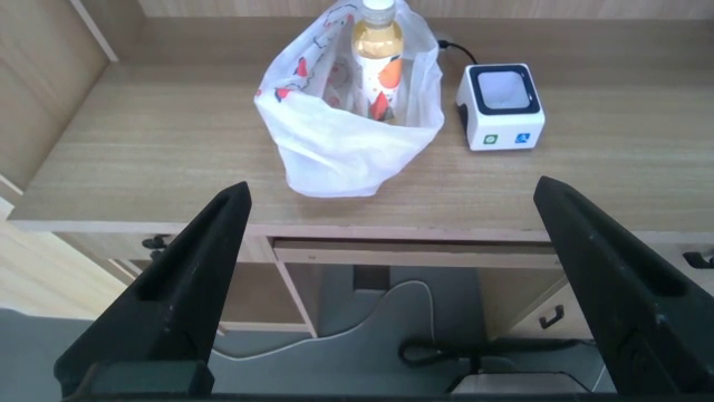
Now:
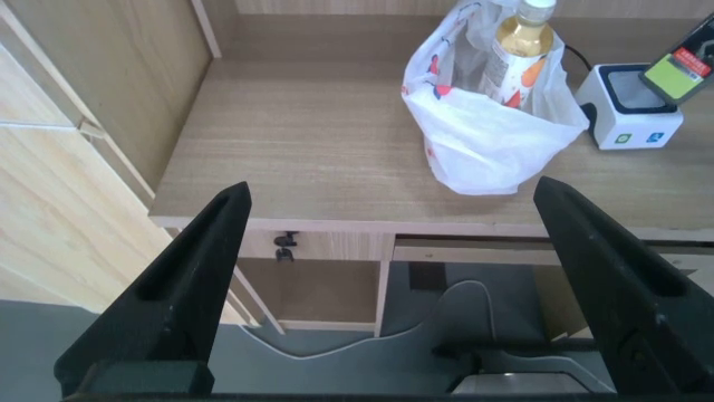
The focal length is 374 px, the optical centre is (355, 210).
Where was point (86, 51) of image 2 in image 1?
out of view
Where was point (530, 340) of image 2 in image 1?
[468, 340]
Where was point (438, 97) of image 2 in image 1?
[280, 100]
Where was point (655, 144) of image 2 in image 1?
[525, 145]
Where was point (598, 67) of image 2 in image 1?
[469, 68]
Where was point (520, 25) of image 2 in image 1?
[367, 27]
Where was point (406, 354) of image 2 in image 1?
[343, 355]
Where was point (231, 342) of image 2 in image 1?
hidden
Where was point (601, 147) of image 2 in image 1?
[472, 148]
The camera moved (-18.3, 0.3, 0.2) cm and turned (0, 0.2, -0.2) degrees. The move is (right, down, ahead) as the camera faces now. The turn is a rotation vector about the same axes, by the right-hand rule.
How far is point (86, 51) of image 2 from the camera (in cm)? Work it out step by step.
Match in image 1: out of view, so can't triangulate
Depth by eye ~ 39.5 cm
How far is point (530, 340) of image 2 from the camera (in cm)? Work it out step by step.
Match in image 1: (468, 340)
Lens distortion: small
Without the rotation = (468, 340) rotated by (0, -0.2, 0.2) degrees = (466, 340)
Parallax in x = 466 - 530 = -64 px
Pixels from centre = 466 - 355 = 111 px
Depth = (focal length * move right - pixels from centre * move ahead) / parallax = (374 * (-18.3) - 111 * 0.2) / (-64) = (-6844.2 - 22.2) / (-64) = -6866.4 / (-64) = 107.3 cm
